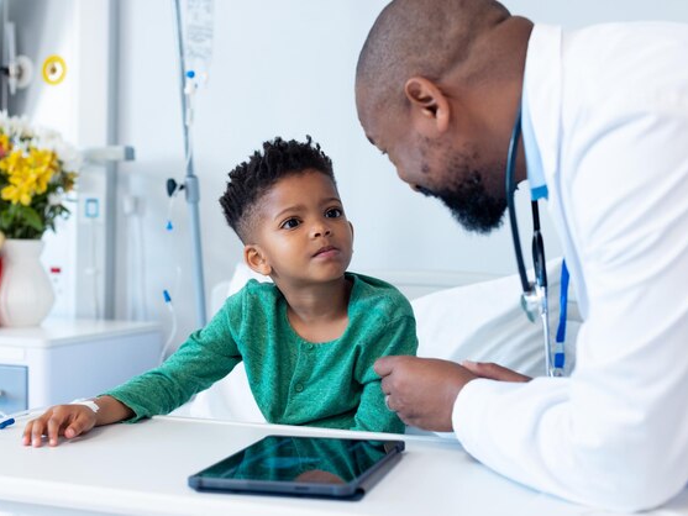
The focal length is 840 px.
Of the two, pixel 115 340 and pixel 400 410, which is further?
pixel 115 340

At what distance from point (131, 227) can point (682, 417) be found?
2237 millimetres

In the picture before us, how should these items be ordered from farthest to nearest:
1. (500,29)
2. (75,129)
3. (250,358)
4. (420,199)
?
(75,129)
(420,199)
(250,358)
(500,29)

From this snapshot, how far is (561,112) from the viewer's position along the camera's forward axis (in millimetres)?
839

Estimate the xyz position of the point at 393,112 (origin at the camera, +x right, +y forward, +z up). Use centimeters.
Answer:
(6, 102, 18)

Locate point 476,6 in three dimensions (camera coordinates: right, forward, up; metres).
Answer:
(0.16, 0.99, 0.30)

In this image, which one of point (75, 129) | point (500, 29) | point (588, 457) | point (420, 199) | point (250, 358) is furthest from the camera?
point (75, 129)

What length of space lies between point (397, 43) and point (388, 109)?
0.26 feet

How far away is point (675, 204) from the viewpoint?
0.74 m

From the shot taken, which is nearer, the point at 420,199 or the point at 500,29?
the point at 500,29

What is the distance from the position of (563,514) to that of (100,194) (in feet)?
7.32

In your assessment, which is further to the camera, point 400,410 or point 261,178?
point 261,178

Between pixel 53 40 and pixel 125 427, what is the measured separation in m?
2.07

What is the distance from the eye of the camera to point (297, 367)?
1.38 metres

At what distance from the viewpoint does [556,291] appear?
1.74m

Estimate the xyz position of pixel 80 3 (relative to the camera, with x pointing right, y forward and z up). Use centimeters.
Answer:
(-84, 268, 81)

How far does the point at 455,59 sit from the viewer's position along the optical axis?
3.21 ft

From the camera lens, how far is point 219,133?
8.37ft

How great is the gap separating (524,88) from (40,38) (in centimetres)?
234

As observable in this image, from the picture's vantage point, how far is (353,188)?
2.37m

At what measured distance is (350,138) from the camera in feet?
7.81

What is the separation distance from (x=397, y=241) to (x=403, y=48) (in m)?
1.35

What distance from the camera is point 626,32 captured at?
0.86 m
